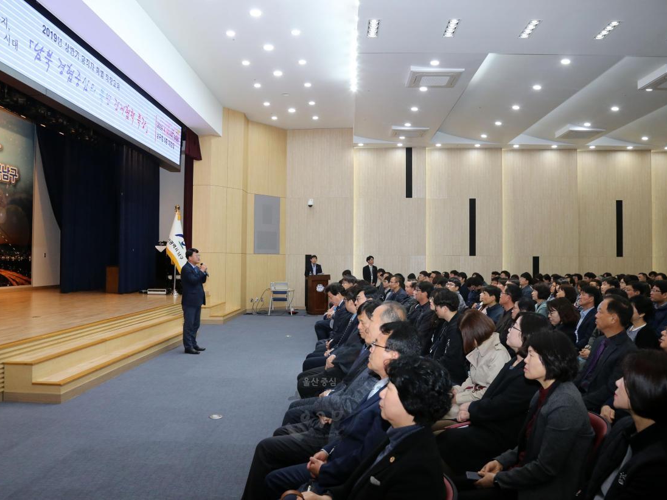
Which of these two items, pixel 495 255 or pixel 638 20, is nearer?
pixel 638 20

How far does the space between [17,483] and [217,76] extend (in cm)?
802

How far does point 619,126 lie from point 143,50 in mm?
9936

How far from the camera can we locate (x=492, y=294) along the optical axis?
5.02 m

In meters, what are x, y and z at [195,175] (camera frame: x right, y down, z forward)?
(-3.09, -1.66, 10.83)

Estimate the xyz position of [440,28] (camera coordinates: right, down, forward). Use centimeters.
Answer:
(133, -277, 614)

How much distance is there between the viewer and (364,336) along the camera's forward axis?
321cm

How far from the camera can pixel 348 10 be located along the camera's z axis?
6857 millimetres

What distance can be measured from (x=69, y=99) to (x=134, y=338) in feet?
10.1

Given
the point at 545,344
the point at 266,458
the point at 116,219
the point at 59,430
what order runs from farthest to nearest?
the point at 116,219
the point at 59,430
the point at 266,458
the point at 545,344

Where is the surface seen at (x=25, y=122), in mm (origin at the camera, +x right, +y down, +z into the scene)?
(-6724, -2785, 10561)

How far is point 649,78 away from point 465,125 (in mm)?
3911

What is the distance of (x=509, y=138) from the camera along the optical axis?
1234 cm

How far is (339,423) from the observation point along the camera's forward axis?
7.78ft

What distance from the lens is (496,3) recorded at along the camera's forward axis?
215 inches

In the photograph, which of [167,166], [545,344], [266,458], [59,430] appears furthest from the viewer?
[167,166]

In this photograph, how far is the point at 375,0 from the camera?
543 cm

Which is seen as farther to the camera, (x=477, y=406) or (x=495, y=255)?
(x=495, y=255)

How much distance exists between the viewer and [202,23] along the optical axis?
719 centimetres

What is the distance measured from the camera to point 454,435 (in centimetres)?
254

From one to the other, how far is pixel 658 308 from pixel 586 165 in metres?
9.76

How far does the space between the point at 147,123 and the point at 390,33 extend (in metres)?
4.22

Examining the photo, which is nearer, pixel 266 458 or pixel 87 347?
pixel 266 458
